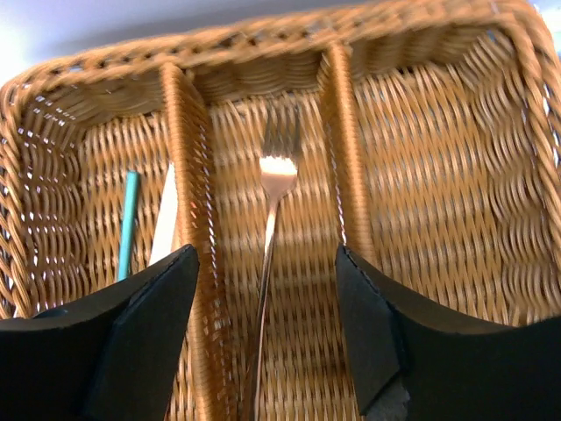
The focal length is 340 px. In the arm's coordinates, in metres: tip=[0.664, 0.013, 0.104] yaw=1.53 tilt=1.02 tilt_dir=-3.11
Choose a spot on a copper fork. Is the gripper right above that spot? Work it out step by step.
Copper fork: at (281, 136)
Going straight down, the gripper lands at: (283, 256)
Offset right in the image ≈ 0.000 m
Offset up in the image ≈ 0.077 m
Image right, in the arm's axes = (cos(yaw), sin(yaw)) = (cos(1.53), sin(1.53)) = (0.041, 0.999)
Image up, in the arm's axes = (-sin(yaw), cos(yaw)) = (-0.999, 0.041)
Move = offset right × image right + offset up × image up = 0.000 × (0.041, 0.999) + 0.077 × (-0.999, 0.041) = (-0.077, 0.003) m
Goal = tip + move = (0.664, 0.013) + (-0.077, 0.003) = (0.587, 0.016) m
Length of the move = √((-0.077)² + 0.003²) = 0.077 m
Lined up (within 0.02 m)? 0.077 ≥ 0.02, so no
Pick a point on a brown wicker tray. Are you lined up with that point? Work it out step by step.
Brown wicker tray: at (429, 170)
Going straight down, the gripper lands at: (283, 256)
Offset right in the image ≈ 0.093 m
Offset up in the image ≈ 0.054 m
Image right, in the arm's axes = (cos(yaw), sin(yaw)) = (cos(1.53), sin(1.53)) = (0.041, 0.999)
Image up, in the arm's axes = (-sin(yaw), cos(yaw)) = (-0.999, 0.041)
Move = offset right × image right + offset up × image up = 0.093 × (0.041, 0.999) + 0.054 × (-0.999, 0.041) = (-0.050, 0.095) m
Goal = tip + move = (0.664, 0.013) + (-0.050, 0.095) = (0.614, 0.108) m
Length of the move = √((-0.050)² + 0.095²) = 0.107 m
Lined up (within 0.02 m)? 0.107 ≥ 0.02, so no
